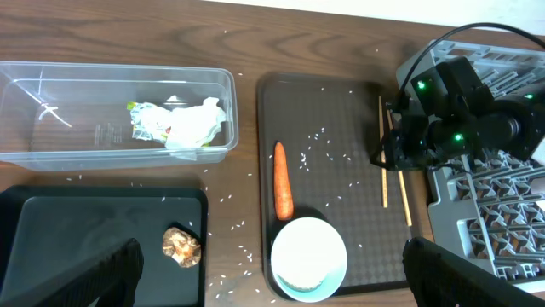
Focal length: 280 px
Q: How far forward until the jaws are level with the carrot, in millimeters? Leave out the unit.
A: 317
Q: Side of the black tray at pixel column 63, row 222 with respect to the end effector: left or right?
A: left
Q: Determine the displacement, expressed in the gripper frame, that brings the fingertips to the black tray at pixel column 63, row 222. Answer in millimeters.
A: left: 307; down: 192; forward: 242
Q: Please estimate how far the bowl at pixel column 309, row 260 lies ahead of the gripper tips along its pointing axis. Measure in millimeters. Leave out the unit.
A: 254
